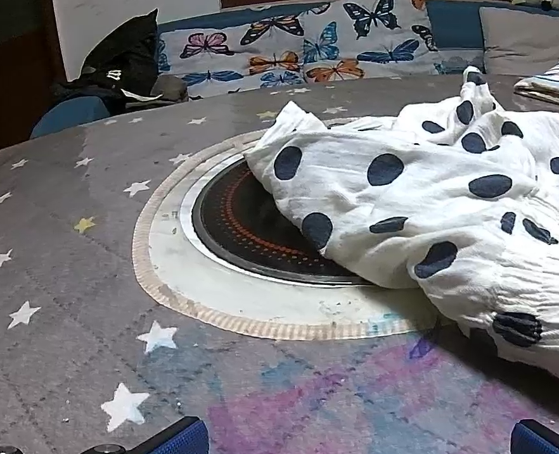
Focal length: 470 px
I'd like to know the distance between the point at x=510, y=46 and the point at x=376, y=18.
A) 4.438 m B) 1.216 m C) 2.324 m D) 0.637 m
D
What depth would a depth sensor at the camera report for the point at x=250, y=102?
A) 0.268 m B) 1.264 m C) 0.582 m D) 2.743 m
C
Which sits further from the lens, the point at x=197, y=137 or the point at x=376, y=18?
A) the point at x=197, y=137 B) the point at x=376, y=18
B
Is the point at x=364, y=199 less than 0.1 m from the camera?
A) Yes B) No
B
What is the direct line distance between the point at x=197, y=137 and the point at x=250, y=102?
A) 0.119 m B) 0.173 m
A
Is the point at x=510, y=46 less than 1 m from the camera?
A) No B) Yes
A
How far back from the lens is the point at x=192, y=362?
A) 0.322 m B) 0.500 m C) 0.207 m D) 0.134 m
C
The point at x=364, y=199 is how far from the point at x=192, y=362?
A) 0.125 m B) 0.229 m
A
